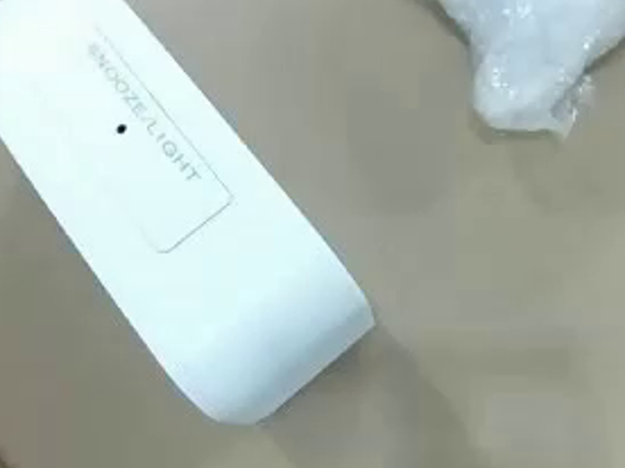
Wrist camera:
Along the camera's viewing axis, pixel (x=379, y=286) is 251 millimeters out.
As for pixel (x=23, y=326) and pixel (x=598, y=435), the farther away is pixel (x=23, y=326).
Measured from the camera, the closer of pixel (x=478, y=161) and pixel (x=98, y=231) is pixel (x=98, y=231).
